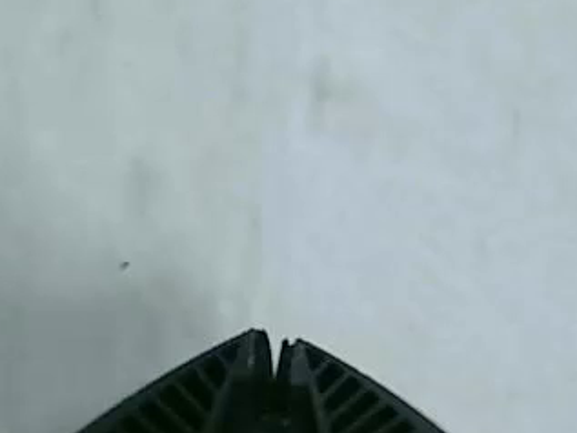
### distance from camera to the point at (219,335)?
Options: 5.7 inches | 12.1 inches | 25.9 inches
5.7 inches

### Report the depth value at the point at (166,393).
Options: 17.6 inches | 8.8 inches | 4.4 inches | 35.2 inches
4.4 inches

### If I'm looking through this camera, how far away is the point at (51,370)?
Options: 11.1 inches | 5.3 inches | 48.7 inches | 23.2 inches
5.3 inches

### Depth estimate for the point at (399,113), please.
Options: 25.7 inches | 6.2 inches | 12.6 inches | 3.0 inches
6.2 inches

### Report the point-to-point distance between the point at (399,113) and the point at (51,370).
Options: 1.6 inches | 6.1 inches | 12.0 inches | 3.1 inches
3.1 inches

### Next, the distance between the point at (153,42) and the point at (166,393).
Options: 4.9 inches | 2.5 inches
2.5 inches

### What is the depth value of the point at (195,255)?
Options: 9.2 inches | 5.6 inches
5.6 inches

